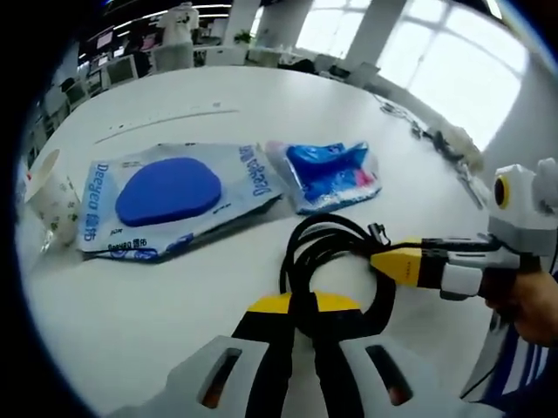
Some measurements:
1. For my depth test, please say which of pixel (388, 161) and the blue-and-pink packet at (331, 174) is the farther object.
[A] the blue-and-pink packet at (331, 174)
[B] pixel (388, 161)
B
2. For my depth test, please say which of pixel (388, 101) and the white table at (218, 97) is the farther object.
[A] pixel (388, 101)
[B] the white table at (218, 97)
A
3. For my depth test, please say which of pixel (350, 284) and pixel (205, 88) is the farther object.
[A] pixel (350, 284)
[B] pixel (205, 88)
B
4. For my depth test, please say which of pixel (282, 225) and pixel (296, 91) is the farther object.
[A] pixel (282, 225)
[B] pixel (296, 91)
B
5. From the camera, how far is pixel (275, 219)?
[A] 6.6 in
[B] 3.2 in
A
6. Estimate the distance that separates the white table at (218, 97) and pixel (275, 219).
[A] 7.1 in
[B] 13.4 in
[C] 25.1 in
B
